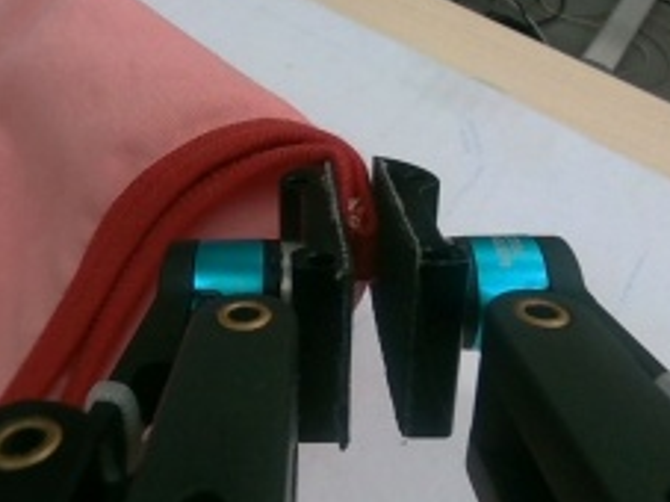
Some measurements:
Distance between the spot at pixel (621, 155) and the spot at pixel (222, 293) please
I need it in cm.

About 26 cm

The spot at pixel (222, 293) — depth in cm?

About 8 cm

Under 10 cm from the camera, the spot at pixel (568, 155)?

No

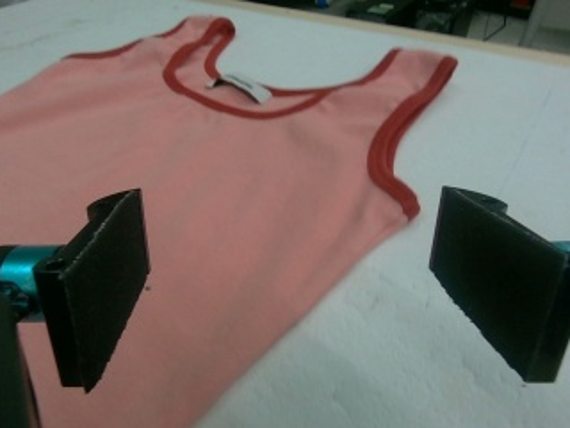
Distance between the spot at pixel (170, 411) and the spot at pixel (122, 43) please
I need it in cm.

About 39 cm

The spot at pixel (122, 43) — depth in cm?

About 39 cm

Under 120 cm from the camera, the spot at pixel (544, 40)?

No

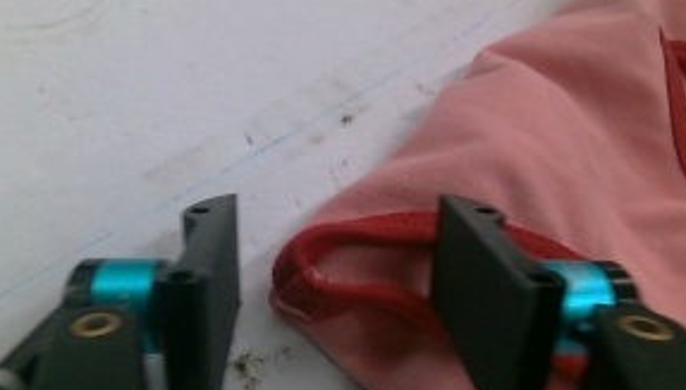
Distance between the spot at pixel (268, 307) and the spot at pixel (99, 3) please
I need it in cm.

About 10 cm

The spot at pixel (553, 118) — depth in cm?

About 14 cm

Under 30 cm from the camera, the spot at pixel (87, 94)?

Yes

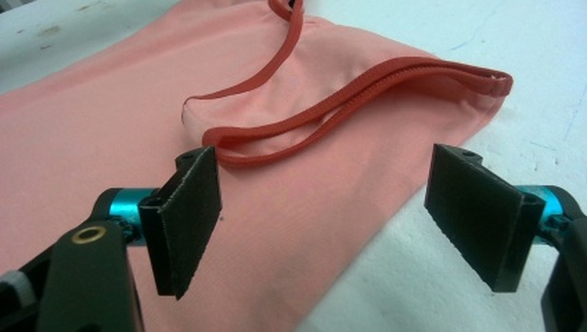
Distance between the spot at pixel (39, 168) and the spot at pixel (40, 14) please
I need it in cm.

About 37 cm

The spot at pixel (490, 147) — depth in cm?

About 15 cm

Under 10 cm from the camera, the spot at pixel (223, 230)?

No

